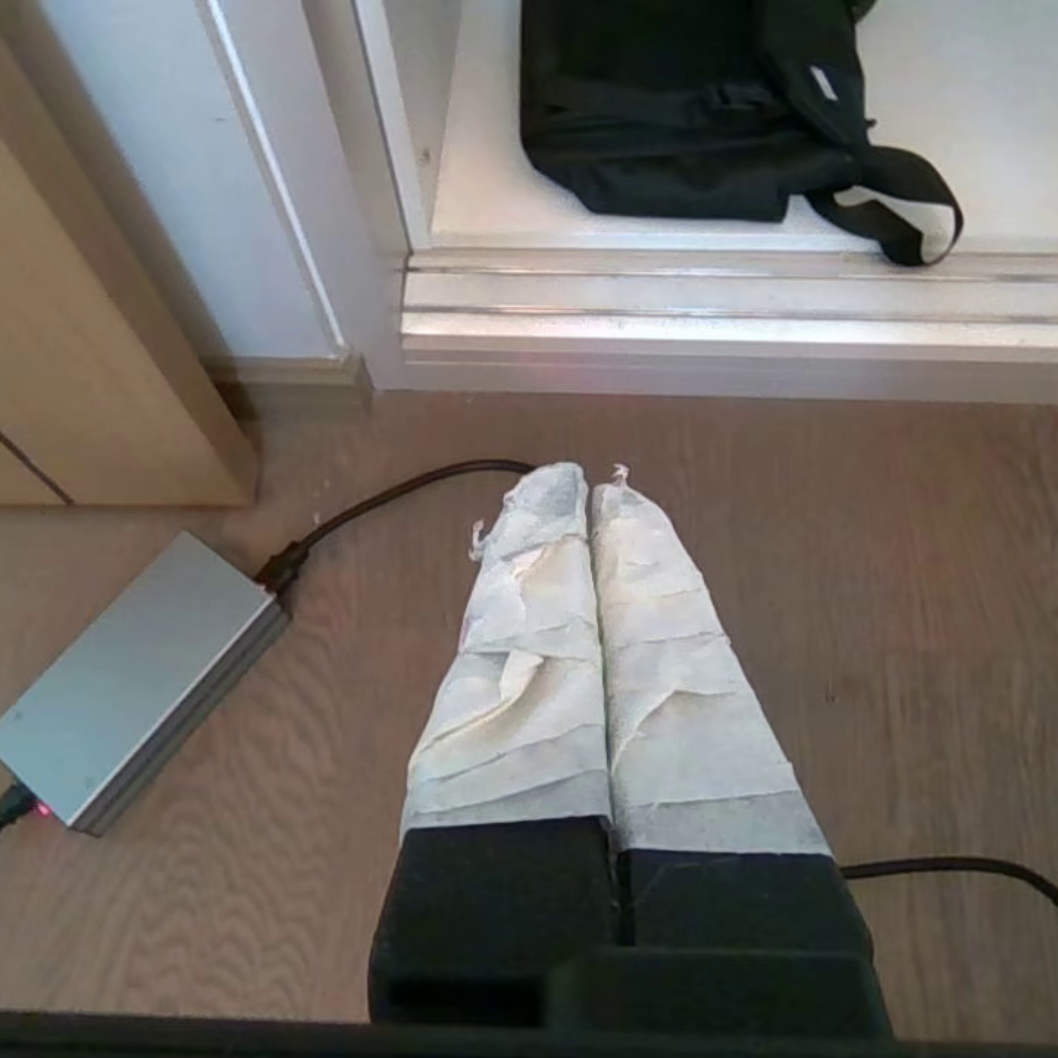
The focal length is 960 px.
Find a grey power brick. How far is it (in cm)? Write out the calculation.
Position in the image: (140, 685)
Opposite edges: (33, 795), (237, 570)
Size in the image = √((237 − 33)² + (795 − 570)²) = 304 px
Actual size ≈ 21.8 cm
Distance from the camera = focal length × actual size / size in the image = 960 × 21.8 / 304 = 68.8 cm
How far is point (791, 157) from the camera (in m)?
0.758
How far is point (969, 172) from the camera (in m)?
0.827
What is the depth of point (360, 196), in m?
0.668
